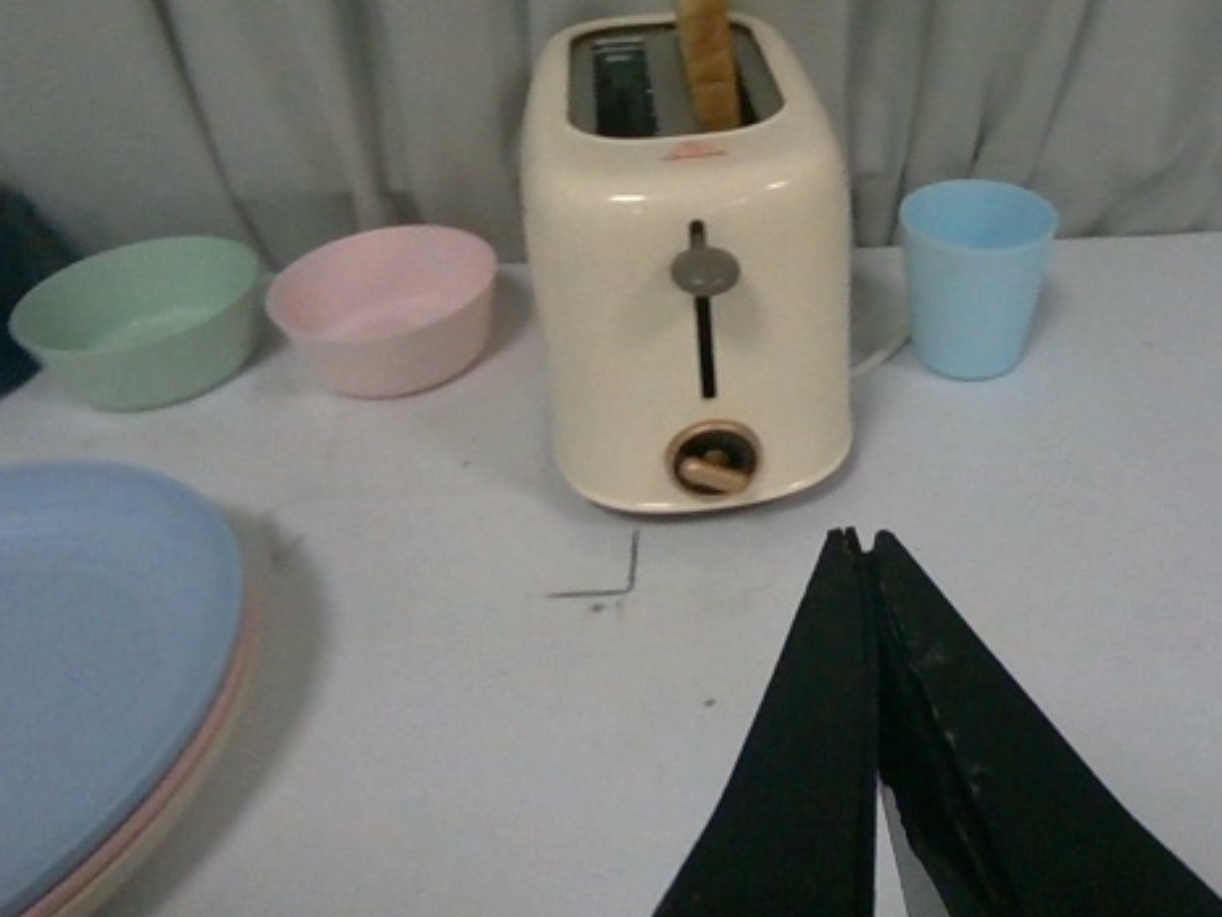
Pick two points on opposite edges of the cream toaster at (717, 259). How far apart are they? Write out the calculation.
True size ≈ 12.3 cm
Edge pixels: (534, 274), (849, 250)
Size in the image = √((849 - 534)² + (274 - 250)²) = 316 px
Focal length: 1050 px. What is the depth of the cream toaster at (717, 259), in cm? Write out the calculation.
Distance = focal length × true size / size in the image = 1050 × 12.3 / 316 = 40.9 cm
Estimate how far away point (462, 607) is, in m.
0.415
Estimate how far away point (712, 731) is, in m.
0.365
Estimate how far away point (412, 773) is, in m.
0.353
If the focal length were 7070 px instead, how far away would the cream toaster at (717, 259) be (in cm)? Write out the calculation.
Distance = focal length × true size / size in the image = 7070 × 12.3 / 316 = 275.2 cm
